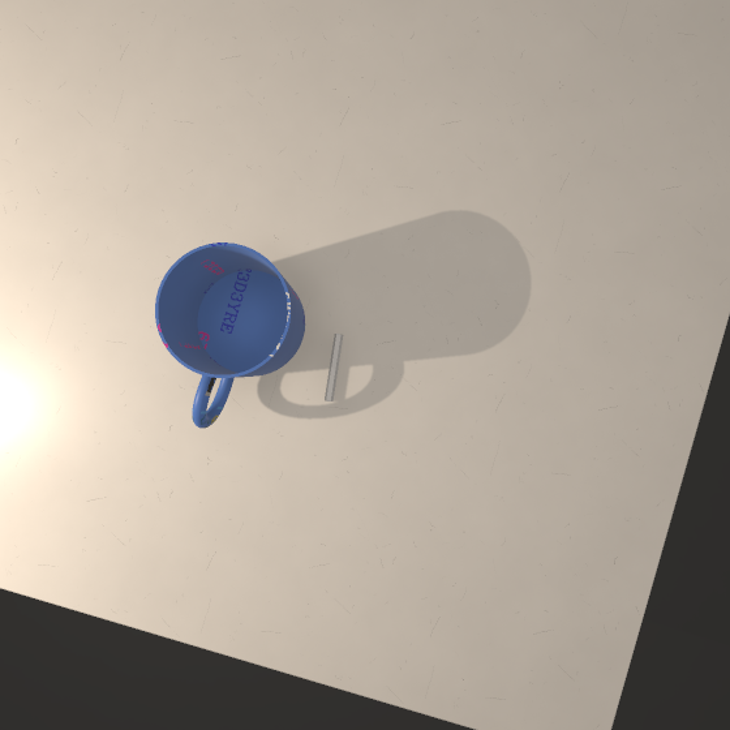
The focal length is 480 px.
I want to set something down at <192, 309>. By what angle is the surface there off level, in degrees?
89

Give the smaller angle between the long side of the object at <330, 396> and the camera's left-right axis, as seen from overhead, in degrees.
81

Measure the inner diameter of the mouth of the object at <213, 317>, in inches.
3.5

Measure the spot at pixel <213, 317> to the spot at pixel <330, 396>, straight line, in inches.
4.7

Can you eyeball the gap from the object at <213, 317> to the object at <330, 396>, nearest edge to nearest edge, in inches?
1.0

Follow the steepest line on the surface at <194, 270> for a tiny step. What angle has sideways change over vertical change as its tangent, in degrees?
0

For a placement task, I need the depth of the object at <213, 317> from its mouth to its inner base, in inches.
3.0

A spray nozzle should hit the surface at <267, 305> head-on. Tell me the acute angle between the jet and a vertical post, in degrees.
0

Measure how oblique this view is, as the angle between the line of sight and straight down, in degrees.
1

